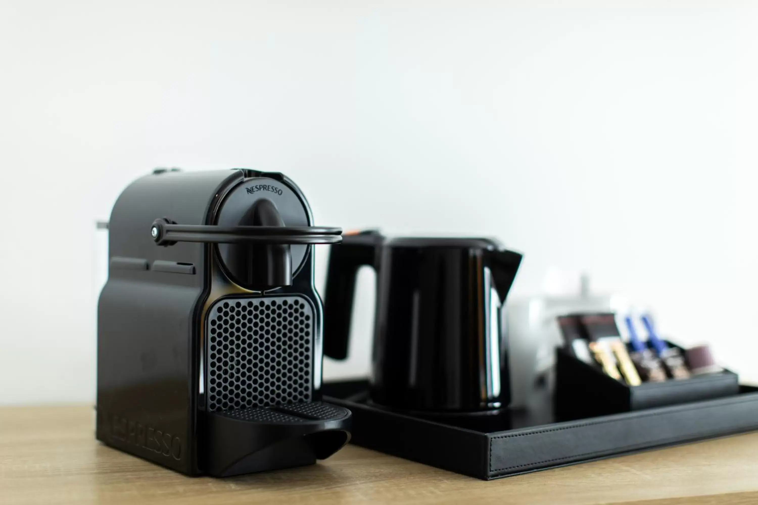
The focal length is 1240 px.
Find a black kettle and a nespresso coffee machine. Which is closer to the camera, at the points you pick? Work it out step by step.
Black kettle: at (427, 319), depth ≈ 115.6 cm
Nespresso coffee machine: at (214, 326), depth ≈ 99.8 cm
Comparison: 99.8 < 115.6
Closer to the camera: nespresso coffee machine
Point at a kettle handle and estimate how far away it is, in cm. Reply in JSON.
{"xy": [345, 286], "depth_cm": 124.0}
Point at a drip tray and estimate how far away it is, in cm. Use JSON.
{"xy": [274, 437], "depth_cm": 97.0}
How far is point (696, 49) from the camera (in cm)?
163.4
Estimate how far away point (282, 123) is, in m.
1.382
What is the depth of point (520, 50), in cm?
152.6
